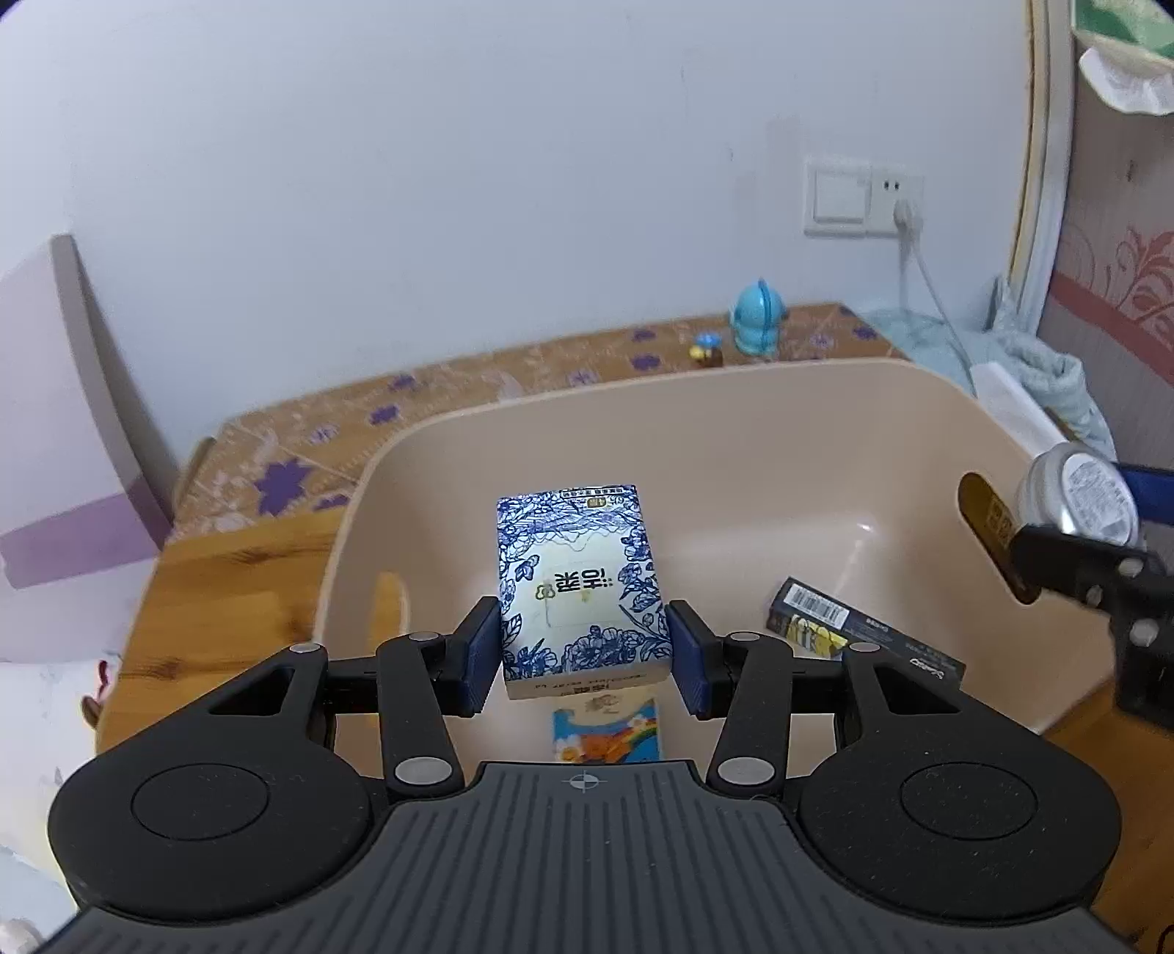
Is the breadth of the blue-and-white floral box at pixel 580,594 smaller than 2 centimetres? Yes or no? No
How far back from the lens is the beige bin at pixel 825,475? 30 centimetres
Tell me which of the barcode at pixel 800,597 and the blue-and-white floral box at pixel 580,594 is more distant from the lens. The barcode
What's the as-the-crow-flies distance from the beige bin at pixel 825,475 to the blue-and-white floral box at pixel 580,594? 21 centimetres
